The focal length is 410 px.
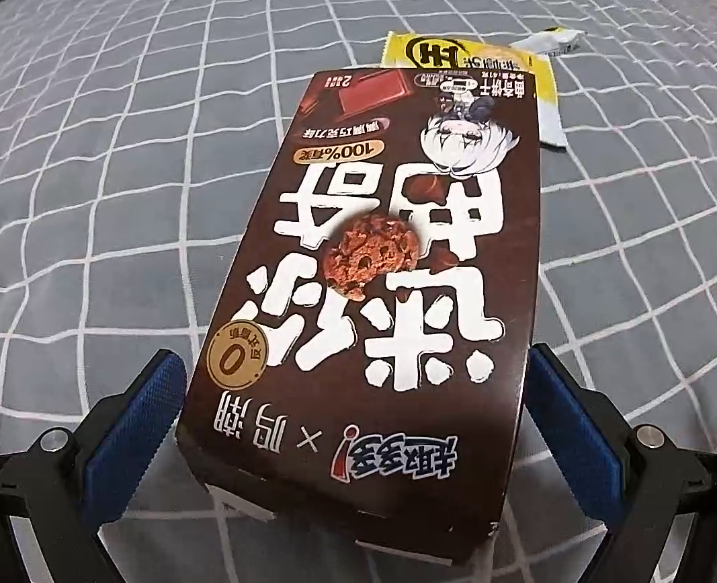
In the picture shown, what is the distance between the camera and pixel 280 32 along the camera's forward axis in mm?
251

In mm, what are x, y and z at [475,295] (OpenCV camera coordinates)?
(30, 1, 102)

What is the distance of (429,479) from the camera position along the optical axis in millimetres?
85

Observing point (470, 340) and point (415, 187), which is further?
point (415, 187)

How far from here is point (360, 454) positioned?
9.0 cm

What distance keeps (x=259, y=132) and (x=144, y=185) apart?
0.066 metres

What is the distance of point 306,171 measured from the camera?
13.1 centimetres

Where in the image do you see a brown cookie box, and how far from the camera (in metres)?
[375, 285], 0.109 metres

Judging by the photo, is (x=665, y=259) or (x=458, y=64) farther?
(x=458, y=64)

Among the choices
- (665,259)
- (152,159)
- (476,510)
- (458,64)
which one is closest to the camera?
(476,510)

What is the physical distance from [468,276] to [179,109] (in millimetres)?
199

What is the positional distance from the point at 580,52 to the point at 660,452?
0.296 meters

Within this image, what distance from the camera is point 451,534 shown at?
0.082m

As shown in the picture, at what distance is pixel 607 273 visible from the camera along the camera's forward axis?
0.165m

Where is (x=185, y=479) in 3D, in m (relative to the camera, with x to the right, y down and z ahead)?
(-0.061, 0.069, 0.129)

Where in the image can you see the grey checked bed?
(19, 177)

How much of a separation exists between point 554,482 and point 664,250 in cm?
12.9

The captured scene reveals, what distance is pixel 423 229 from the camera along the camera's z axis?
114mm

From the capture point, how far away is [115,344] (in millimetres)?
144
